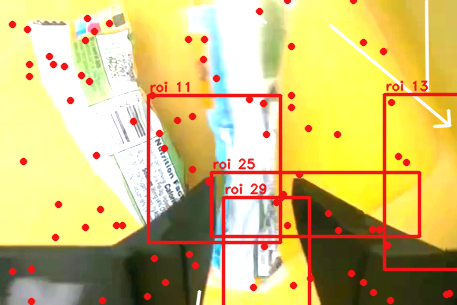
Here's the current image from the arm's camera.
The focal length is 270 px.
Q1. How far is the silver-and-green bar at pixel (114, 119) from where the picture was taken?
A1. Approximately 102 mm.

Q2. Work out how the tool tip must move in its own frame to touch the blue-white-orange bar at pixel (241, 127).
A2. I'd say 6 mm to the left, 28 mm up and 1 mm forward.

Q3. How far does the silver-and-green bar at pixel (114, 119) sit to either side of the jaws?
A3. Best guess: 53 mm to the left.

